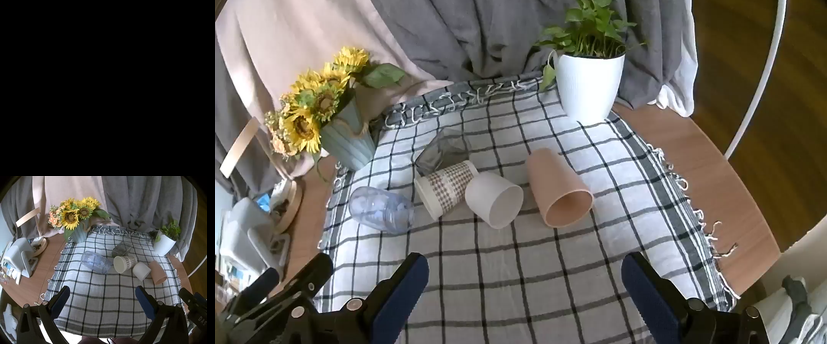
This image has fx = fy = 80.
The white plant pot at pixel [163, 245] appears at a camera distance of 37.4 cm.
The distance from the white cup at pixel [141, 271] to the wooden table at pixel [42, 266] is 49.8 cm.
The pink cup at pixel [157, 272] lies at roughly 29.0 cm from the camera.
Going straight from point [106, 302] to the sunflower pot at pixel [79, 234] covers 37.2 cm.
